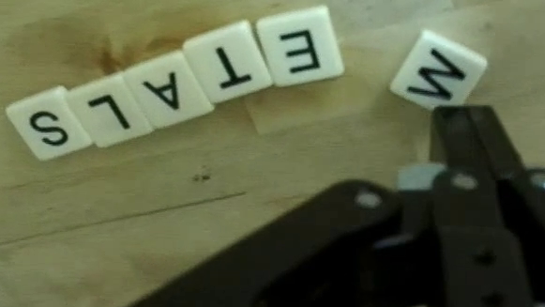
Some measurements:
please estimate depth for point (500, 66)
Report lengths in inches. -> 6.7 in
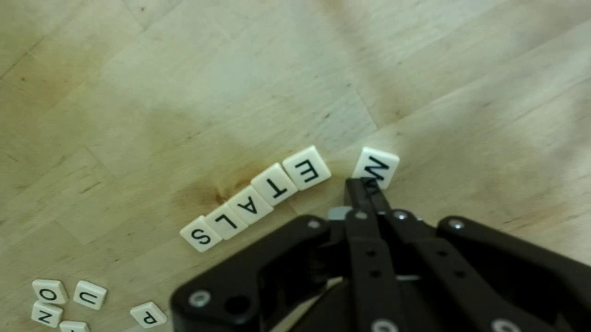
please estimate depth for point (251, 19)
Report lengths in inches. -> 5.7 in
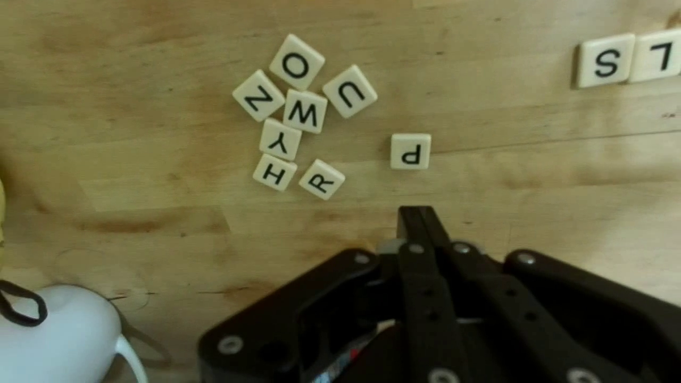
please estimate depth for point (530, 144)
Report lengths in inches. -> 7.4 in
